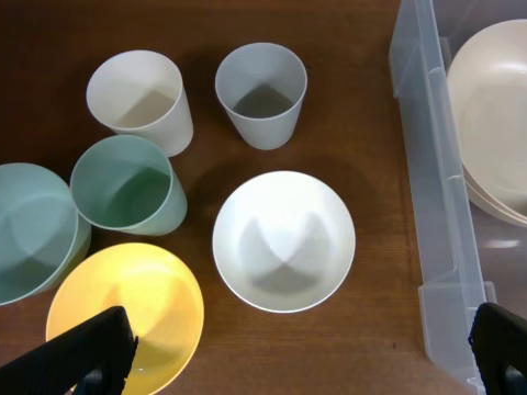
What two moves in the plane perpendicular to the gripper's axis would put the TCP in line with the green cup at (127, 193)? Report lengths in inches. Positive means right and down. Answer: (-6.7, 2.9)
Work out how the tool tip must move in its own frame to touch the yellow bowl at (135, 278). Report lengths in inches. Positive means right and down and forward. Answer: (-6.2, 5.4, 7.4)
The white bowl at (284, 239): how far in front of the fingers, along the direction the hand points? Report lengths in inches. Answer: 8.7
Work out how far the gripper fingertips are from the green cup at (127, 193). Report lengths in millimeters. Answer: 299
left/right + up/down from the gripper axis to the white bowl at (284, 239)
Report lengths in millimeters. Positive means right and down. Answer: (-20, 115)
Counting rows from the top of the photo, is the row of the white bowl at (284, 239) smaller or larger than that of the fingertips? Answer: Smaller.
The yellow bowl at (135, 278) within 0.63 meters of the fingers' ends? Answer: Yep.
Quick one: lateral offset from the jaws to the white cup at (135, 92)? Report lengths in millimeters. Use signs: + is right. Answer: -162
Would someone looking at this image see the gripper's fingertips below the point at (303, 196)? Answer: Yep.
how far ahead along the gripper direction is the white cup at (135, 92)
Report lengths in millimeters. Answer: 276
